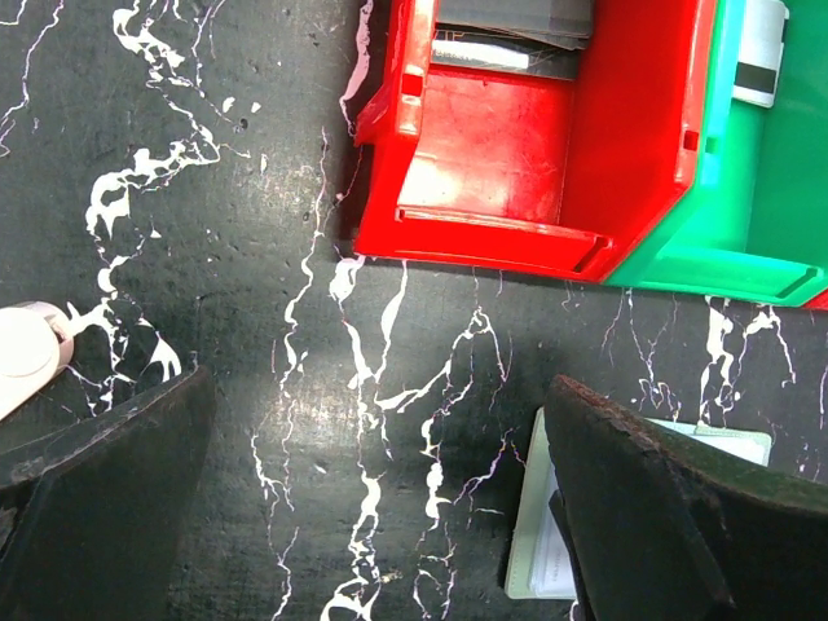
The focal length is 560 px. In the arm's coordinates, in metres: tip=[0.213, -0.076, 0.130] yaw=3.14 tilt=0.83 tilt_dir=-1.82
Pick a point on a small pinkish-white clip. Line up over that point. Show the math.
Small pinkish-white clip: pixel (18, 342)
Where the gripper would land: (314, 334)
Gap right in the picture ≈ -0.116 m
Gap up in the picture ≈ 0.003 m
Picture right, in the arm's axes = (cos(yaw), sin(yaw)) = (cos(3.14), sin(3.14)) = (-1.000, 0.002)
Picture up, in the arm's axes = (-sin(yaw), cos(yaw)) = (-0.002, -1.000)
Move = gap right × picture right + gap up × picture up = -0.116 × (-1.000, 0.002) + 0.003 × (-0.002, -1.000) = (0.116, -0.003) m
Target = tip + move = (0.213, -0.076) + (0.116, -0.003) = (0.329, -0.079) m
Length of the move = √(0.116² + (-0.003)²) = 0.116 m
Lined up before the move (within 0.02 m)? 0.116 ≥ 0.02, so no
